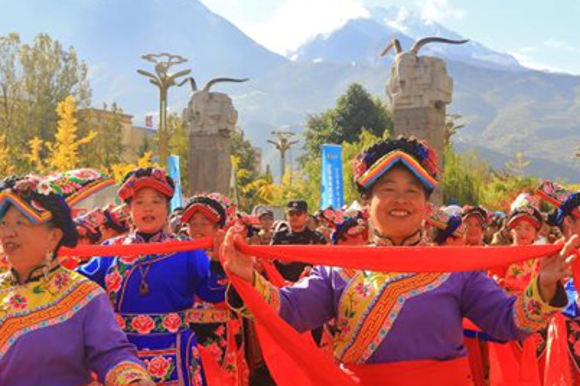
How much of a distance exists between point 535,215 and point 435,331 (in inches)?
169

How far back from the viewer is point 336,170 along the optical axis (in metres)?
20.1

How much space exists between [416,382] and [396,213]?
2.11ft

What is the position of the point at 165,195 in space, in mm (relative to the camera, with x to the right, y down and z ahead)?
(-763, 19, 5114)

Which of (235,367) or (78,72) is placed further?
(78,72)

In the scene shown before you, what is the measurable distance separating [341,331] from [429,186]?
647 millimetres

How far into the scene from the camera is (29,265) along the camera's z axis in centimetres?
321

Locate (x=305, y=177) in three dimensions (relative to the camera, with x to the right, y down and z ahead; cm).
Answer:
(79, -71, 3922)

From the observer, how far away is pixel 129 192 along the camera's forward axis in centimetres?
516

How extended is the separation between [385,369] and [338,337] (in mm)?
259

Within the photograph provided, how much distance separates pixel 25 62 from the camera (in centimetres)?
4486

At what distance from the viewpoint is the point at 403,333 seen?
285 cm

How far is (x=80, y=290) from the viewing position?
3.21 m

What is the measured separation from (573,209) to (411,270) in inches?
117

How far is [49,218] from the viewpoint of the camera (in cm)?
325

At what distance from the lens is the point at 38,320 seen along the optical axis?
10.2ft

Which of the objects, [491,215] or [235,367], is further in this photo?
[491,215]

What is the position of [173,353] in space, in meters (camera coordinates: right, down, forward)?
(-0.69, 0.98, 4.93)

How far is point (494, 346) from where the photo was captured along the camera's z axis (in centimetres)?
598

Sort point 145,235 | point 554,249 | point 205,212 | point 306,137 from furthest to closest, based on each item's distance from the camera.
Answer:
point 306,137 → point 205,212 → point 145,235 → point 554,249

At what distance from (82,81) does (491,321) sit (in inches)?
1837

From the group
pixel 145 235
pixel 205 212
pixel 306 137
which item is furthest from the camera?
pixel 306 137

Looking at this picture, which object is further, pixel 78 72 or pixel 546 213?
pixel 78 72
